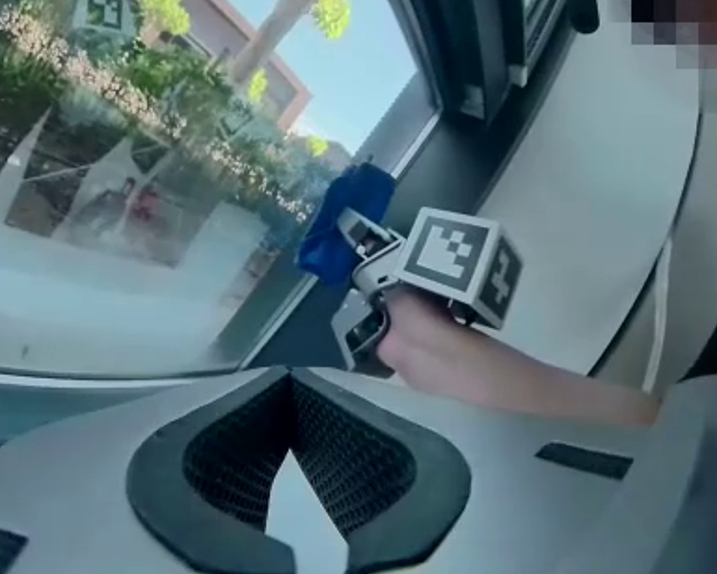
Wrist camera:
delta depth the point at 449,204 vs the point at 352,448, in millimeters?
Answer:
329 millimeters.
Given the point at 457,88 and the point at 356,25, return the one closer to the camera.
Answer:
The point at 356,25.
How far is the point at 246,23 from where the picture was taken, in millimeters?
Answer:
169 millimeters.
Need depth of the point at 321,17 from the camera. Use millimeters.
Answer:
209 millimeters.
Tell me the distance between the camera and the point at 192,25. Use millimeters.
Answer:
141 millimeters.
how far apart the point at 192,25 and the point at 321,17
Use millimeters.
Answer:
138 millimeters.
